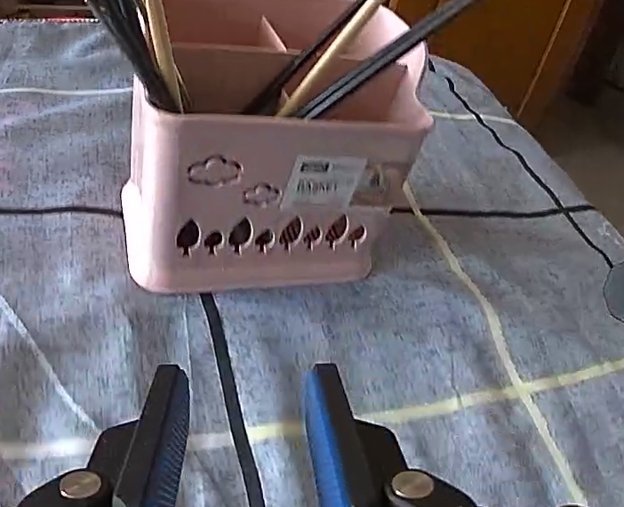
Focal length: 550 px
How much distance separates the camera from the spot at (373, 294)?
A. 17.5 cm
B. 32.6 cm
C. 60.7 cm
B
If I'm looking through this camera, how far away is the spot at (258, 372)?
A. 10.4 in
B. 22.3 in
A
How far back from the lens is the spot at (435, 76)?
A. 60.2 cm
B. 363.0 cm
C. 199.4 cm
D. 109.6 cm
A
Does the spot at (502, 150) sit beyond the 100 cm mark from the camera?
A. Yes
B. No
B
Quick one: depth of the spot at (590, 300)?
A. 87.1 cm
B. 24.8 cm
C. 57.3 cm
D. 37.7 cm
D
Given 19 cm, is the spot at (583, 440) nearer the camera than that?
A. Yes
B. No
B
